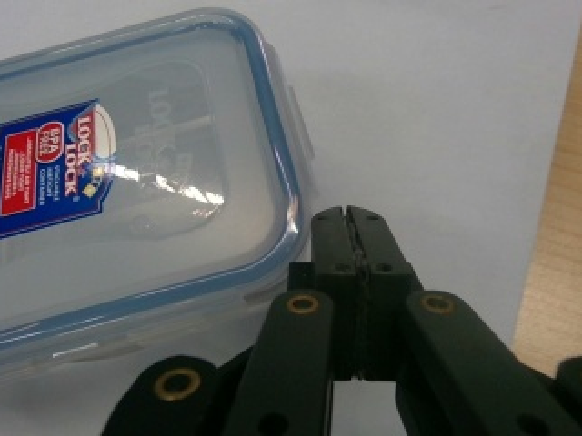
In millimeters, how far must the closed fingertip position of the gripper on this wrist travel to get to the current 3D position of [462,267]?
52

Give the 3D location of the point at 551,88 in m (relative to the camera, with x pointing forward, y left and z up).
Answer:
(0.157, -0.108, 0.054)

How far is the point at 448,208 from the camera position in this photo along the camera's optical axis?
14.4 cm

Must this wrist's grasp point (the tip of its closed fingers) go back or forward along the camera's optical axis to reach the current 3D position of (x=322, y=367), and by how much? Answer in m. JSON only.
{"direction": "back", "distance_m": 0.057}

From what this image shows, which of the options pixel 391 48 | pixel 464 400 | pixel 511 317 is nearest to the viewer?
pixel 464 400

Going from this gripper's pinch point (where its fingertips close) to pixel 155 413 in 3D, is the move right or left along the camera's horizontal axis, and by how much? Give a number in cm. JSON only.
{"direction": "left", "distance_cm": 3.1}

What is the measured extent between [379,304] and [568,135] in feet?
0.480

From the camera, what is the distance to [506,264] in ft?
0.437

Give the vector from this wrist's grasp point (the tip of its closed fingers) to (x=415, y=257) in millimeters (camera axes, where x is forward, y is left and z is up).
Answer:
(26, -30, -7)

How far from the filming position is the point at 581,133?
164 millimetres

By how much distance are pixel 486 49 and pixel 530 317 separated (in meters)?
0.114

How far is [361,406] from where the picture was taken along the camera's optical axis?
12.4 centimetres

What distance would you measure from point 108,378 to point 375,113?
0.140 meters

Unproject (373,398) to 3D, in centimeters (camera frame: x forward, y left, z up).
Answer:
(12.4, -2.6, -5.8)

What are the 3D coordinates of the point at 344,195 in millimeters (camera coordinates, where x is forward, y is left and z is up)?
(152, -21, 9)

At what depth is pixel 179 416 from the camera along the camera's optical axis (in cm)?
4.9

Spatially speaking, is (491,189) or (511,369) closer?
(511,369)

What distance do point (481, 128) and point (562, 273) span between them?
0.210 feet

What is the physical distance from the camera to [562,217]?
152 millimetres

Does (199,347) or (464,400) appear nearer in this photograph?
(464,400)

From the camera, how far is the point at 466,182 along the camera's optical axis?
147 millimetres

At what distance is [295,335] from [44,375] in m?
0.126

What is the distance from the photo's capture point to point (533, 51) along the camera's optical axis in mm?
165

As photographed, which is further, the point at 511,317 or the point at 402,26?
the point at 402,26

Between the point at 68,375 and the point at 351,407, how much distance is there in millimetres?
100

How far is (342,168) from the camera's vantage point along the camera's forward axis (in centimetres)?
15.6

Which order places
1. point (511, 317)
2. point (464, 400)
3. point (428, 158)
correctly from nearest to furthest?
point (464, 400) → point (511, 317) → point (428, 158)
